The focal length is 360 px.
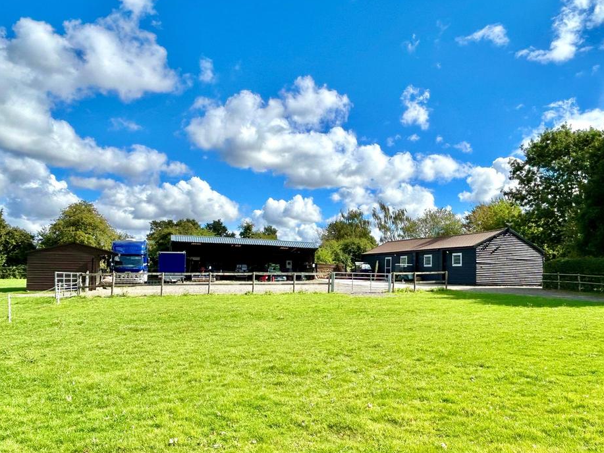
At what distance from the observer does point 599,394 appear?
4.35 metres

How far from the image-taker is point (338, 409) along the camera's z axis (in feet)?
13.4

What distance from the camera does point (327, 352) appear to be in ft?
21.5

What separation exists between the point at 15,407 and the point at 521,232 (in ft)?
159

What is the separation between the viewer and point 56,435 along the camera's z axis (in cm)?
359

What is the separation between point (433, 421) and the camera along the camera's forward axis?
148 inches

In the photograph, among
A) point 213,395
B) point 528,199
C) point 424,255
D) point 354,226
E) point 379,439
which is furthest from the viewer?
point 354,226

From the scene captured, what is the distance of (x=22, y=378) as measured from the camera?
529cm

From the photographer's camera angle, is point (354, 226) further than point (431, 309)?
Yes

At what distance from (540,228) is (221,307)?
42.7m

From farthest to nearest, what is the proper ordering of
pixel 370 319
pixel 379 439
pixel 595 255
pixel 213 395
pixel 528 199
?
pixel 528 199 → pixel 595 255 → pixel 370 319 → pixel 213 395 → pixel 379 439

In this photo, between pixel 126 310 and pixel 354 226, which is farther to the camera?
pixel 354 226

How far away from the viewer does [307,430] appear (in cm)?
361

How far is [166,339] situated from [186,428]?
14.7ft

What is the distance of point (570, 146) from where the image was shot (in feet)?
124

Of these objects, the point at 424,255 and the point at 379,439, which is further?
the point at 424,255

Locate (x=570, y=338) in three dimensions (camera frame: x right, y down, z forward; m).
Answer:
(5.61, 2.35, 7.33)

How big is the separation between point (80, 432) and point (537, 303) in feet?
50.7

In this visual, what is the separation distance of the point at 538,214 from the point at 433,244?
1631cm

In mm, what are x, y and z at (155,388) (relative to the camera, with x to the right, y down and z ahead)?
(-2006, 2224, 4814)

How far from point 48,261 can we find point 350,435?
23.8m

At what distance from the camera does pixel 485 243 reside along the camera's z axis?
2844 cm

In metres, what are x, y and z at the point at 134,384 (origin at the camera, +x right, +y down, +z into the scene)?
(-2.36, 2.23, 4.98)
